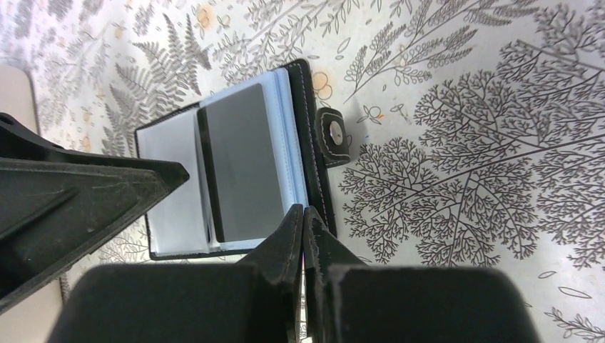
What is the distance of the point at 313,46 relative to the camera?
169 millimetres

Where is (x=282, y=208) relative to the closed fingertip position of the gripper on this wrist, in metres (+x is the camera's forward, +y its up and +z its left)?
(0.018, 0.000, 0.012)

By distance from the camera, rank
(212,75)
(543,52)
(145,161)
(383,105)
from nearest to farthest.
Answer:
(543,52), (383,105), (145,161), (212,75)

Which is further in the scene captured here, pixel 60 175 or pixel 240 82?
pixel 240 82

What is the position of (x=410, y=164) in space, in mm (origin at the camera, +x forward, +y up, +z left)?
(144, 5, -49)

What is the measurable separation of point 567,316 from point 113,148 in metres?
0.322

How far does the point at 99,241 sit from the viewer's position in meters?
0.135

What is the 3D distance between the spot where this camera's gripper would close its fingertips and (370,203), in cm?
3.4

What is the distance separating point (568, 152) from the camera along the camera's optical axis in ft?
0.376

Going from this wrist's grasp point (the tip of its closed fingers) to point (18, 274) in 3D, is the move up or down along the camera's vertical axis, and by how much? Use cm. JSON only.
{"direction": "down", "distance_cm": 2.4}

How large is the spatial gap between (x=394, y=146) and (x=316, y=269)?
91mm

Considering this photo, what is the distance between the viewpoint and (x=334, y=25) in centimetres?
16.3

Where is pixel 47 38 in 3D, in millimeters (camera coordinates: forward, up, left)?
(338, 150, 286)

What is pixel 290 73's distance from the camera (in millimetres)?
169

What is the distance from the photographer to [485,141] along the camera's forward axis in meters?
0.128

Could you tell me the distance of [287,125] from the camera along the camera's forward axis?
0.166 m

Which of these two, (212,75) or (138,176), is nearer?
(138,176)

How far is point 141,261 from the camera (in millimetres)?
252

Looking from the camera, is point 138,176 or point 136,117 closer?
point 138,176

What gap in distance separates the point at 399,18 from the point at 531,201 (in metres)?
0.099

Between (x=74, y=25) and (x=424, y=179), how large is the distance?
0.365 m

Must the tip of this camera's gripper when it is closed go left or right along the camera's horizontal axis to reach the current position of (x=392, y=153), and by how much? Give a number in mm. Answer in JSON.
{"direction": "right", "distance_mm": 43}

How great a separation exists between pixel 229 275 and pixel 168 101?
23.1 cm

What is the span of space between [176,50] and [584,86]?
0.777 ft

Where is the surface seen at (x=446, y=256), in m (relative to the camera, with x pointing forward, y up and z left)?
(0.137, -0.036, -0.063)

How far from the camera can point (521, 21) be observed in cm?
12.1

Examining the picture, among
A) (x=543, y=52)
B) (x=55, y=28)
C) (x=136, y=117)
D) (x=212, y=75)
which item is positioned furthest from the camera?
(x=55, y=28)
